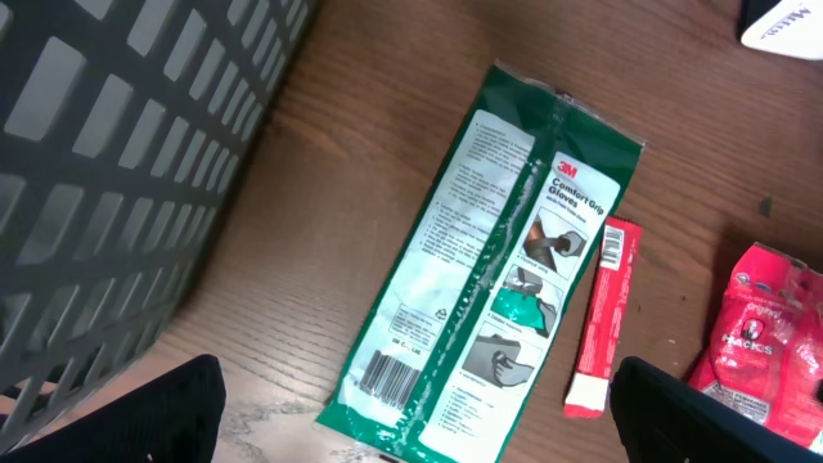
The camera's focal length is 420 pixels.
Is the green packet near [444, 362] inside 16 centimetres of the manipulator's finger tips?
(A) No
(B) Yes
A
Find: distance between gripper tips and the barcode near [390, 378].
(A) 16 centimetres
(B) 31 centimetres
(C) 44 centimetres
(D) 22 centimetres
D
